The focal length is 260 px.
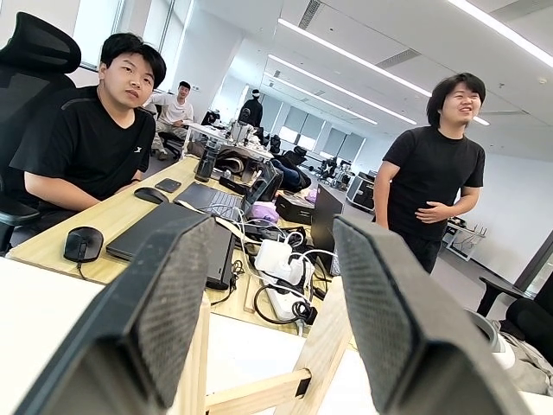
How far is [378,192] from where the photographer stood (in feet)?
4.674

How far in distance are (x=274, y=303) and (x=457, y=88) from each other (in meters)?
1.309

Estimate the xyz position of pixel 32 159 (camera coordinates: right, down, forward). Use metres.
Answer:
(-0.739, -0.166, 0.796)

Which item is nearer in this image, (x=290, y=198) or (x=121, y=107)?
(x=121, y=107)

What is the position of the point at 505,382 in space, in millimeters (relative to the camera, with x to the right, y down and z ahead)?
(37, 27, 41)

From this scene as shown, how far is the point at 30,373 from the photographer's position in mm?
286

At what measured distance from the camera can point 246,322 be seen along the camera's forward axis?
0.513 meters

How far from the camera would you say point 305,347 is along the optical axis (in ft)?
0.866

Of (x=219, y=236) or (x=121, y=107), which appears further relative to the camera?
(x=121, y=107)

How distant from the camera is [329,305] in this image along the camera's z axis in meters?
0.254

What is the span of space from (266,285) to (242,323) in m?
0.121

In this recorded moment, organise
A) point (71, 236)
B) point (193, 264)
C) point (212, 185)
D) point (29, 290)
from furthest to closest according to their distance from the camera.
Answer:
1. point (212, 185)
2. point (71, 236)
3. point (29, 290)
4. point (193, 264)

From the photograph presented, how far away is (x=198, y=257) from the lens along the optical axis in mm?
85

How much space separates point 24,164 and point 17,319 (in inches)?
26.95

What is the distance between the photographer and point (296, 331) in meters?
0.543

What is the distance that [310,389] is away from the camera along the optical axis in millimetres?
246

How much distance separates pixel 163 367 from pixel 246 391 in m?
0.179

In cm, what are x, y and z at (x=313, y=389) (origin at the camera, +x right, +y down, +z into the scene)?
(3.6, 16.3, 24.5)

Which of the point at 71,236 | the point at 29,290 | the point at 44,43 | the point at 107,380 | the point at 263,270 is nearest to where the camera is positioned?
the point at 107,380

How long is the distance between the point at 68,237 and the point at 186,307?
548mm

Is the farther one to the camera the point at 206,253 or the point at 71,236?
the point at 71,236

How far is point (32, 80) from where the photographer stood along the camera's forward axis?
0.859 metres

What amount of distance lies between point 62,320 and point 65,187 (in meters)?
0.661
